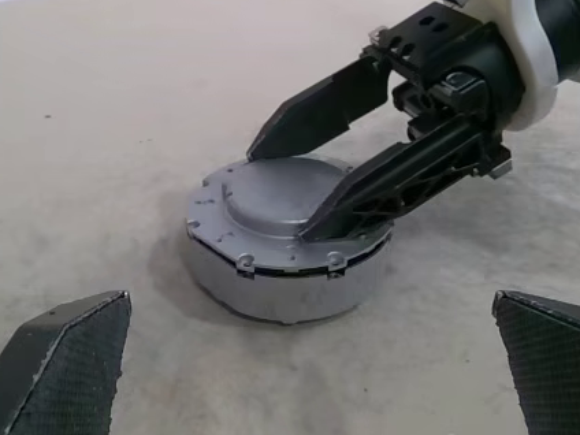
* **camera depth of the low round motor housing at [286, 292]:** 8 in
* **depth reading for the surface at [495, 163]:** 8 in
* **nearest to cam (the surface at [398, 58]|the surface at [101, 402]):** The surface at [101, 402]
* **the surface at [249, 218] range from camera:** 8 in
* **distance camera to the surface at [21, 175]:** 12 in
* **camera range to the surface at [564, 21]:** 8 in
* **viewer distance to the surface at [48, 331]:** 3 in
